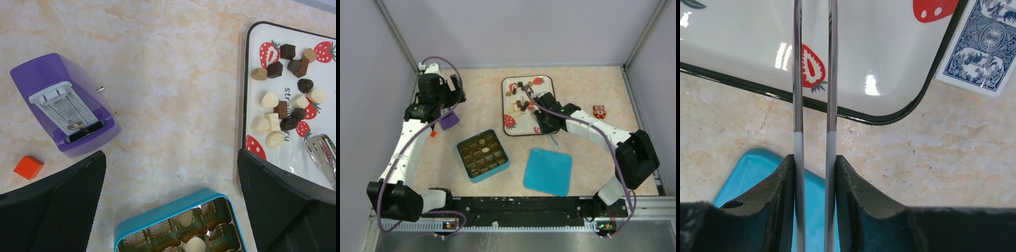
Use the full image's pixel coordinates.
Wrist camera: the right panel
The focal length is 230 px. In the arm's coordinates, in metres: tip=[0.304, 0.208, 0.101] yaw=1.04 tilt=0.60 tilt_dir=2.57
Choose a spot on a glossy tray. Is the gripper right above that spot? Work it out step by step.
Glossy tray: at (736, 48)
Spot straight below the gripper: (815, 125)
Offset right in the picture: about -0.071 m
Offset up in the picture: about 0.074 m
Picture right, in the arm's axes = (cos(yaw), sin(yaw)) = (cos(1.04), sin(1.04)) = (0.506, 0.862)
Picture up, in the arm's axes = (-sin(yaw), cos(yaw)) = (-0.862, 0.506)
Move = offset right * picture right + offset up * picture up = -0.071 * (0.506, 0.862) + 0.074 * (-0.862, 0.506) = (-0.100, -0.024) m
Target = tip + move = (0.304, 0.208) + (-0.100, -0.024) = (0.204, 0.184) m
Length of the move = sqrt((-0.100)^2 + (-0.024)^2) = 0.103 m
Lined up (within 0.02 m)? 0.103 >= 0.02, so no
